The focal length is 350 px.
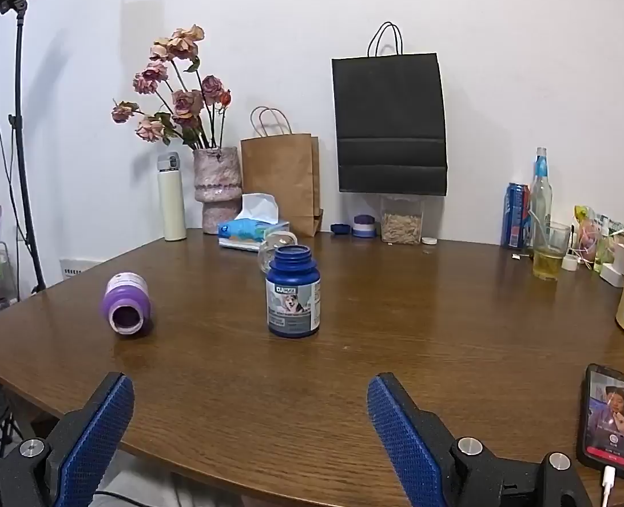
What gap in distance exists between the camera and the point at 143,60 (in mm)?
941

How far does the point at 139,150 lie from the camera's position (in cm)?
103.8

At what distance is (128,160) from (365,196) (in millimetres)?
791

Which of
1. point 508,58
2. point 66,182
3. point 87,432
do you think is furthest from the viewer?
point 66,182

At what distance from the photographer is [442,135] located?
692 millimetres

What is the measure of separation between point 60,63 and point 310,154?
113.6cm

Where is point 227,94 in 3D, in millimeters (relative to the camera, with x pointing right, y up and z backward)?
(-178, 362, -721)

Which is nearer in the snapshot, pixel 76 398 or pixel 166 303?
pixel 76 398

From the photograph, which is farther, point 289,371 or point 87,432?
point 289,371

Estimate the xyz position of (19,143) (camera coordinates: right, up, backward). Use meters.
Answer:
(-0.863, 0.362, -0.753)

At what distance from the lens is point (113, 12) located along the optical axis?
901mm

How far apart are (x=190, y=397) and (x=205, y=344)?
0.323 feet

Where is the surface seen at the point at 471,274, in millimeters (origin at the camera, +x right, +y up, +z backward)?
(302, -34, -616)

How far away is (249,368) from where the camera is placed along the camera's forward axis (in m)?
0.338

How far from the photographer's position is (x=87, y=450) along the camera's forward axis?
0.064 m

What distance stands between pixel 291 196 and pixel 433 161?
1.204 ft

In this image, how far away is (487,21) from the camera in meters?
0.687

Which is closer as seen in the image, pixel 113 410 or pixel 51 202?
pixel 113 410

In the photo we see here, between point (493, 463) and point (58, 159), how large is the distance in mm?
1581

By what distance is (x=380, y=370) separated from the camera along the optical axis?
0.336 metres

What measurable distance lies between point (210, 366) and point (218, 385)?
0.120 ft

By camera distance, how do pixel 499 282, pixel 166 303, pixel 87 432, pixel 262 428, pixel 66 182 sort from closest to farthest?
pixel 87 432 < pixel 262 428 < pixel 166 303 < pixel 499 282 < pixel 66 182

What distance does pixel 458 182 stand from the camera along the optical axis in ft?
2.766
